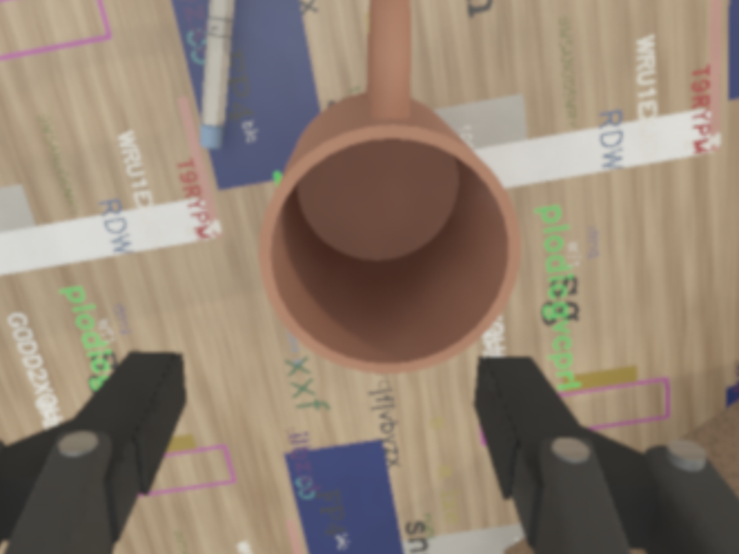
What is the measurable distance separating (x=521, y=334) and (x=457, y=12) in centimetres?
12.7

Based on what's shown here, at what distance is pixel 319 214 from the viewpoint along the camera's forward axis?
0.25 metres

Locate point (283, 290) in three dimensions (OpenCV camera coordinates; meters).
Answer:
(-0.023, 0.004, 0.180)

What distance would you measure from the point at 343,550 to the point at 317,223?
0.517 feet

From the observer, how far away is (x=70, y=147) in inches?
9.73

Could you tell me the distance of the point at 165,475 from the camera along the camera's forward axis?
0.976ft

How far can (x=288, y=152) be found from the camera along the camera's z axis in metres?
0.25

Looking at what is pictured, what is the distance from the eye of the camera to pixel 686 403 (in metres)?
0.29

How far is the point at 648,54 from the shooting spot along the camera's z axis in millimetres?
241

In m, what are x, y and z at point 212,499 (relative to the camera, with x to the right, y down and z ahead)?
(-0.070, 0.099, 0.302)

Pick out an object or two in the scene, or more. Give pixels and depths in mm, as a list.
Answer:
- pencil (219,23): 226 mm
- mug (388,221): 256 mm

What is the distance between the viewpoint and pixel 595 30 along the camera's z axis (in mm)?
238

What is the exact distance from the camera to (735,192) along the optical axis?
0.851ft
